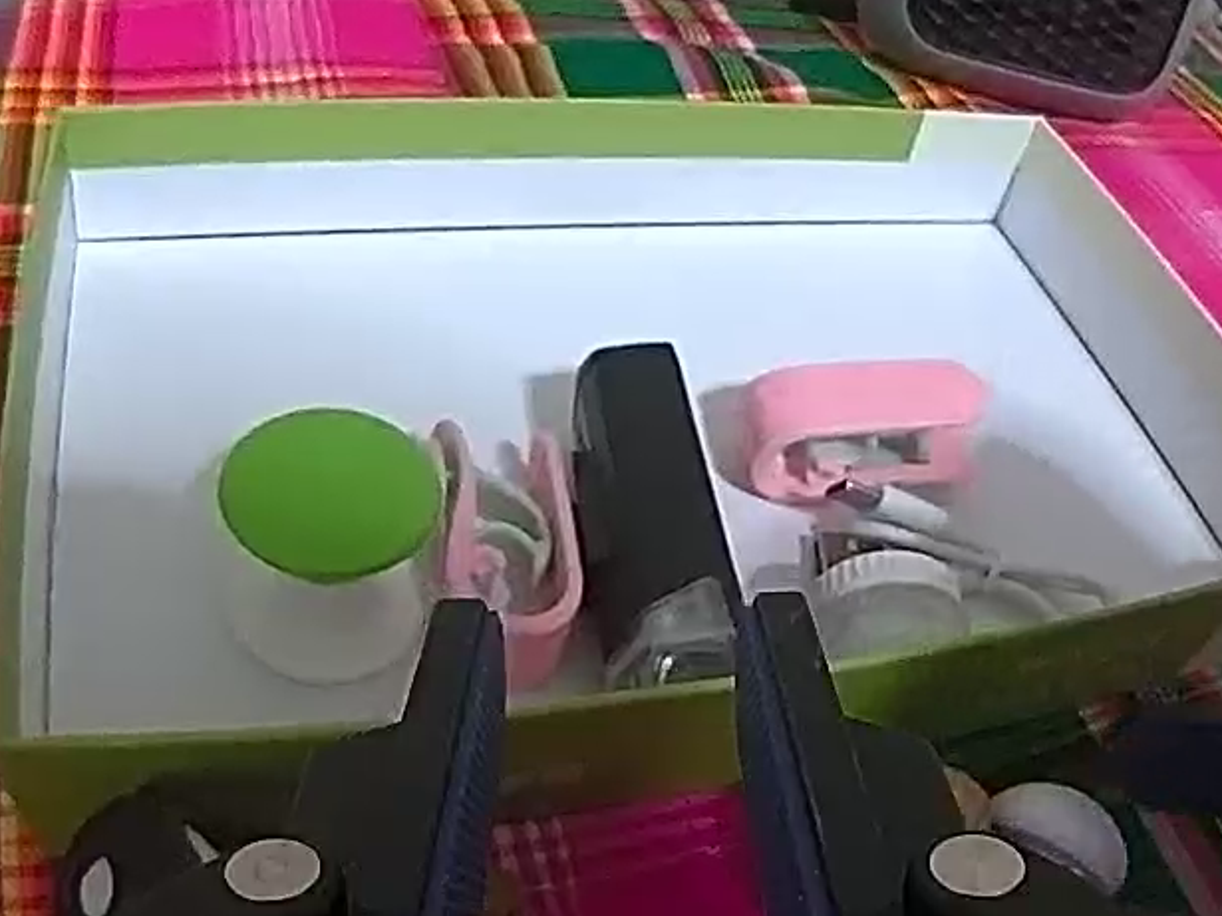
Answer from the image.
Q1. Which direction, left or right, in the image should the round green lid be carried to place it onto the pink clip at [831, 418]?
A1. right

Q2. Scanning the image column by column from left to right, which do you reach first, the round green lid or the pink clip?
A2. the round green lid

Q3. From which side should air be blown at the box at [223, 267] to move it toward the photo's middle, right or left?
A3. left

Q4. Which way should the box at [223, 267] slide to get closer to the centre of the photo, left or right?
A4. right

